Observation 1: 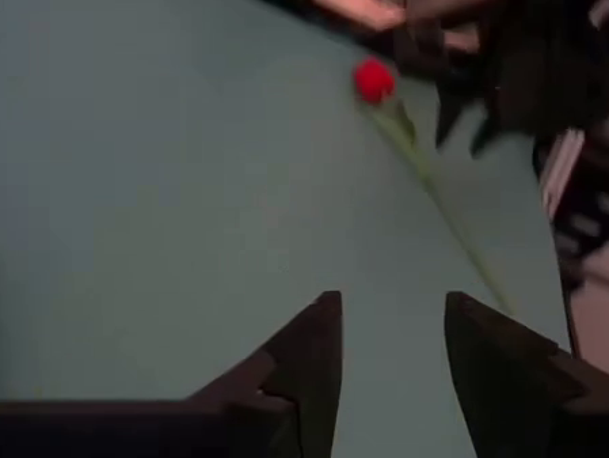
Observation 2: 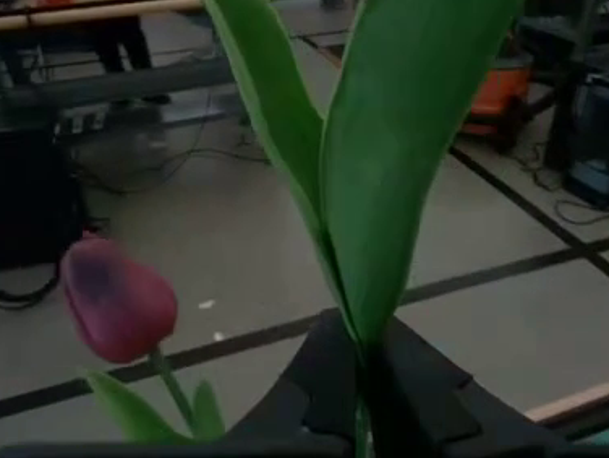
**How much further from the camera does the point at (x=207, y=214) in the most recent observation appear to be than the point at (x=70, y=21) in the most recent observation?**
About 32.7cm.

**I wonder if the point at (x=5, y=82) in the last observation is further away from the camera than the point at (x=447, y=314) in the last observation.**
Yes.

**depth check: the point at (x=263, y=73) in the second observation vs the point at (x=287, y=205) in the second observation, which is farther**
The point at (x=287, y=205) in the second observation.

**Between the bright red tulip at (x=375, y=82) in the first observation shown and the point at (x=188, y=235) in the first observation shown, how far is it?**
About 24.7cm.

